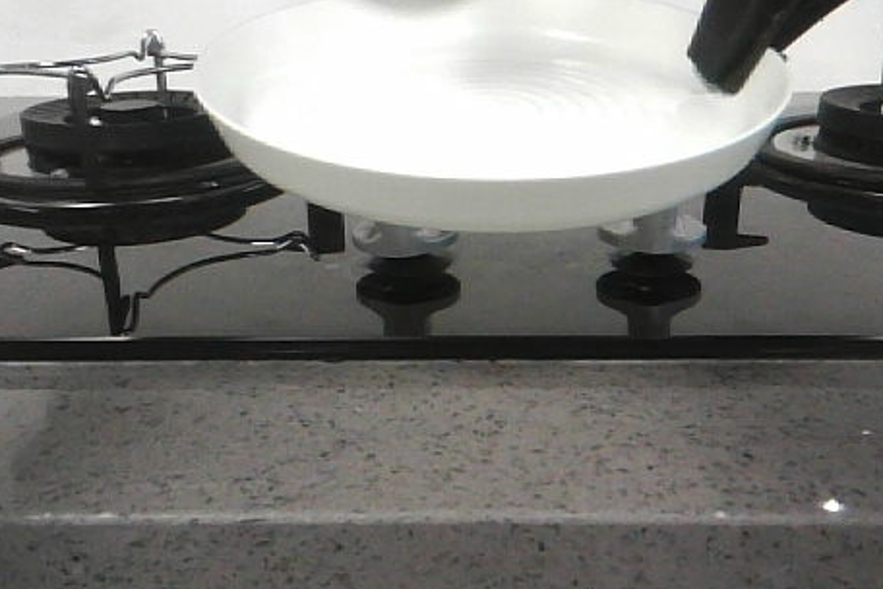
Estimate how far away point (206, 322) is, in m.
0.865
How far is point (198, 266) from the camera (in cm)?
84.5
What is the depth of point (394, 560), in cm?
23.6
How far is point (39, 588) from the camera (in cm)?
24.0
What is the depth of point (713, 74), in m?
0.323
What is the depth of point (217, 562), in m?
0.237
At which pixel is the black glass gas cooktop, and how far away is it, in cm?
(810, 297), 48.4 cm
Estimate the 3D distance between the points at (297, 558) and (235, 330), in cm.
66.5
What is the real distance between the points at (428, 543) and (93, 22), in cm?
70.2
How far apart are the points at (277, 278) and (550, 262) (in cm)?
24.3
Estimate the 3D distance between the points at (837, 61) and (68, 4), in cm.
62.3
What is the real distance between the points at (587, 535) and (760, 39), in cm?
17.9
